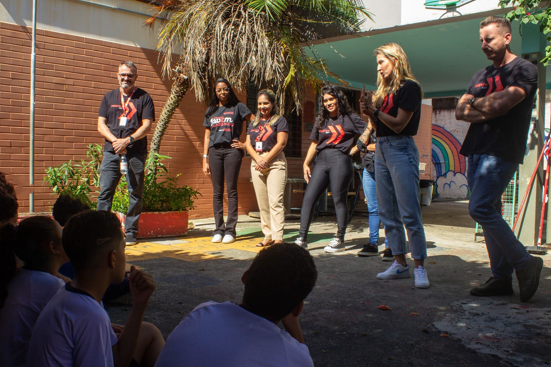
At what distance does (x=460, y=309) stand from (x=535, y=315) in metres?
0.46

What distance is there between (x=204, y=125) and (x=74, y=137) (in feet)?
7.49

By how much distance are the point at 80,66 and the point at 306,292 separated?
7169 mm

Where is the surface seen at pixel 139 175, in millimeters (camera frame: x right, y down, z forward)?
(-1621, -99, 6164)

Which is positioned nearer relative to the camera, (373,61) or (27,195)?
(27,195)

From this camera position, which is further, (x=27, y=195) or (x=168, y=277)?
(x=27, y=195)

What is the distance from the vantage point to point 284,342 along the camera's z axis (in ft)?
4.72

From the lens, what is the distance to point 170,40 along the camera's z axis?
784 centimetres

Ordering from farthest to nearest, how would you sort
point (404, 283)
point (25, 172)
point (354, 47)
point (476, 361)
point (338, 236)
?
1. point (354, 47)
2. point (25, 172)
3. point (338, 236)
4. point (404, 283)
5. point (476, 361)

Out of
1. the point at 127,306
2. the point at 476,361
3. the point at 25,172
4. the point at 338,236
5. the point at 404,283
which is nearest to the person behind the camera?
the point at 476,361

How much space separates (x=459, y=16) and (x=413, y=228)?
12.8 ft

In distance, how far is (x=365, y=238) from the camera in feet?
23.5

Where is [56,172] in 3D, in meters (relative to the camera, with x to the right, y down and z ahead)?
(-2.94, -0.15, 6.93)

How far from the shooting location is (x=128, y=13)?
8292mm

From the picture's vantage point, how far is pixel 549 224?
20.9 feet

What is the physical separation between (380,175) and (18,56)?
5409 mm

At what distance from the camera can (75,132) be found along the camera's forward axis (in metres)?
7.72

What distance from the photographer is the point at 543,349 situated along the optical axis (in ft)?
9.38

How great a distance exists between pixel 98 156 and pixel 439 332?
18.3 ft

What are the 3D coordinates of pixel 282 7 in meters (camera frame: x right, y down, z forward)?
(0.10, -2.54, 7.65)

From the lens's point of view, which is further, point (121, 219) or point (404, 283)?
point (121, 219)

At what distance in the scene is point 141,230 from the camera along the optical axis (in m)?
6.61

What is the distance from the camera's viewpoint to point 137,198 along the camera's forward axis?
6.16m
